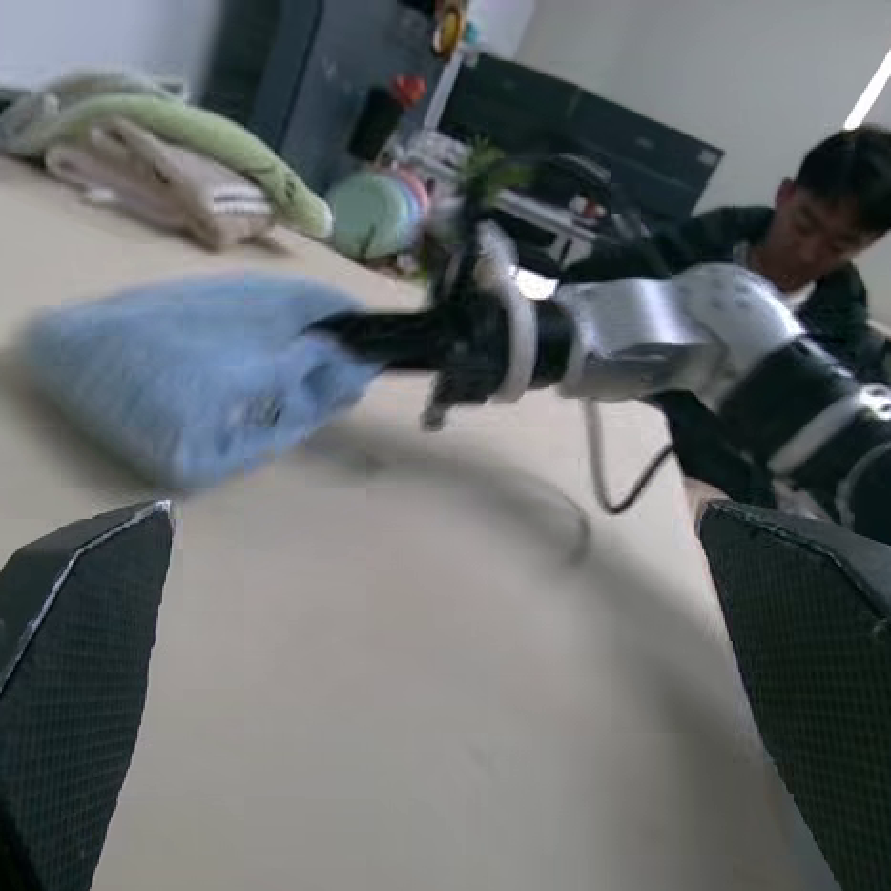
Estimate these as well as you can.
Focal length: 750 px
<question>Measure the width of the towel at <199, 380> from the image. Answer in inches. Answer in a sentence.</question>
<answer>The real width of the towel at <199, 380> is roughly 4.9 in.</answer>
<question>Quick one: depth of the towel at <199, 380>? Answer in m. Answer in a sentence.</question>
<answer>The estimated depth of the towel at <199, 380> from the camera is 0.307 m.</answer>
